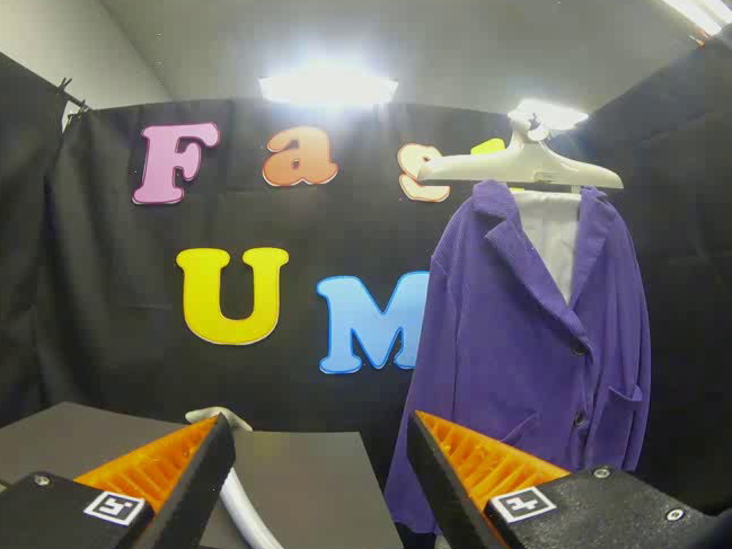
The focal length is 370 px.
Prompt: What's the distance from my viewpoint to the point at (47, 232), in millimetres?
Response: 804

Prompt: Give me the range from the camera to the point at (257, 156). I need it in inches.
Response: 41.5

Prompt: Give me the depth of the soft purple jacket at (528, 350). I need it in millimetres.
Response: 463

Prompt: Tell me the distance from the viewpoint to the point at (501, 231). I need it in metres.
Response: 0.470

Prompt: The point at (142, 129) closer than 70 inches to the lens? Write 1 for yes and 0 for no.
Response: 1

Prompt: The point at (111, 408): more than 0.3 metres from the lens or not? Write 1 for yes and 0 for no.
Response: 1

